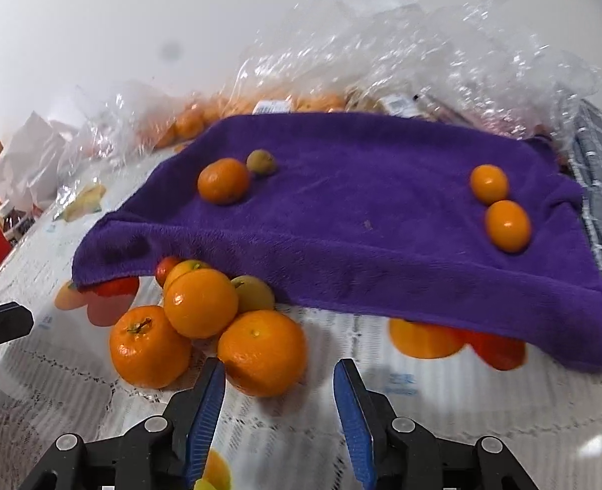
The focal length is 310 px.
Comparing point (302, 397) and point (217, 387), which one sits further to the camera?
point (302, 397)

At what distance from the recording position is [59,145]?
419 millimetres

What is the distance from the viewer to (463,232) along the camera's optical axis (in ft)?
0.62

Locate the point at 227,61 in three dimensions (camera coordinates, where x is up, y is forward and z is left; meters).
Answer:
(0.297, 0.417, 0.109)

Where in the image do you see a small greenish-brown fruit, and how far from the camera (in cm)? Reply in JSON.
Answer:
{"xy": [261, 163], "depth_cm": 25.6}

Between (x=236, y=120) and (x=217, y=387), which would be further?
(x=236, y=120)

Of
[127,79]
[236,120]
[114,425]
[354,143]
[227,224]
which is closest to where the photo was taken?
[114,425]

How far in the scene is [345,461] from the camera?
0.10m

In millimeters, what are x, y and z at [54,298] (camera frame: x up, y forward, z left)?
(-36, 188, 200)

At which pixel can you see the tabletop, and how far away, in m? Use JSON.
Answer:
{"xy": [323, 447], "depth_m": 0.107}

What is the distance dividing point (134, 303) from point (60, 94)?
0.64 meters

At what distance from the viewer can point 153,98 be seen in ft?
1.15

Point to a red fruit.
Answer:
[167,268]

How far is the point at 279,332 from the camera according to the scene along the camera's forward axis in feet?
0.40

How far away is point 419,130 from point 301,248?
0.21m

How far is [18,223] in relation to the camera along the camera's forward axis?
0.33 m

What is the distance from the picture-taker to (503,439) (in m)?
0.10

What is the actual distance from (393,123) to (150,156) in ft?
0.97

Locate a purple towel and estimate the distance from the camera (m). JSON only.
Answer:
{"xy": [353, 228], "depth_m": 0.202}

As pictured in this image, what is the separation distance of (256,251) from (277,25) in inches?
14.04

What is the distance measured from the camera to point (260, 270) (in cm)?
15.8

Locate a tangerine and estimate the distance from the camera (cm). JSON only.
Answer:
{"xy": [222, 181], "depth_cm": 22.5}
